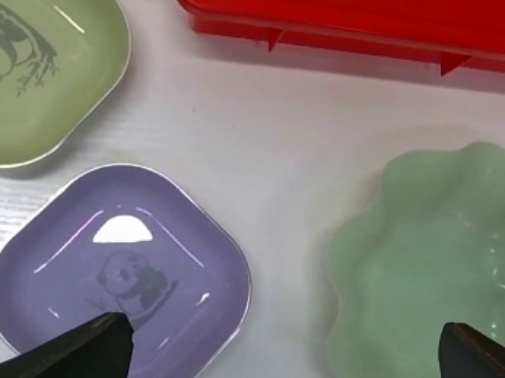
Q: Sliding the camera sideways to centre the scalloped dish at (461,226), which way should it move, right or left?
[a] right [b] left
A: [a] right
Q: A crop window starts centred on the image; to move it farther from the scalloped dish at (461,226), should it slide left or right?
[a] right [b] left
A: [b] left
